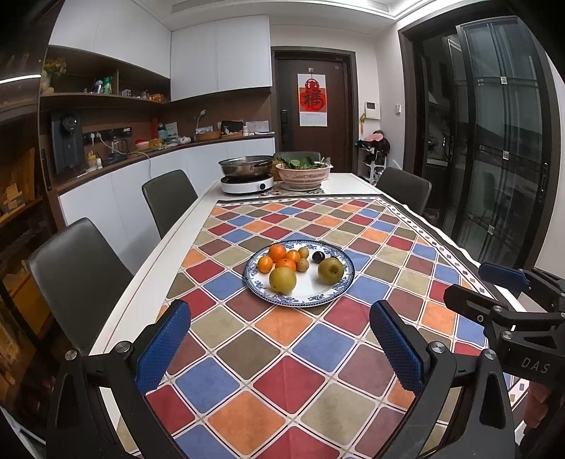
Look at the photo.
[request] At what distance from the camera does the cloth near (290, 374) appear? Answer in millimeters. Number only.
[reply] 242
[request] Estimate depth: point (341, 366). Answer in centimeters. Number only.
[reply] 25
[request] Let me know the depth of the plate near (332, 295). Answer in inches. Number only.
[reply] 14
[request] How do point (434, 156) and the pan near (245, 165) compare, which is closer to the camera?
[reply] pan near (245, 165)
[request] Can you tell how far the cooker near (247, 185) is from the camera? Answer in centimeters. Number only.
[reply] 90
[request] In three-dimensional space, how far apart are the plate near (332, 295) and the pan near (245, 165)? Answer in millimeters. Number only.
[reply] 703
